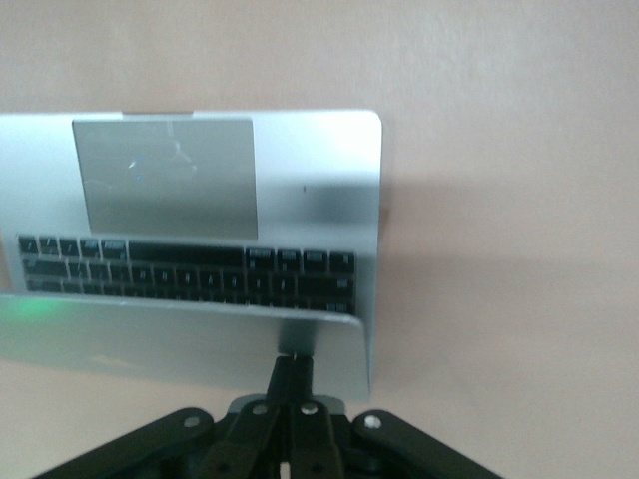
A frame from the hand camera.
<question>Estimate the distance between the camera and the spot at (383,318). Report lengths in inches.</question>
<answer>11.2</answer>
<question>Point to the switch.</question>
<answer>not found</answer>
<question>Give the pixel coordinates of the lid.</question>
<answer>(180,339)</answer>
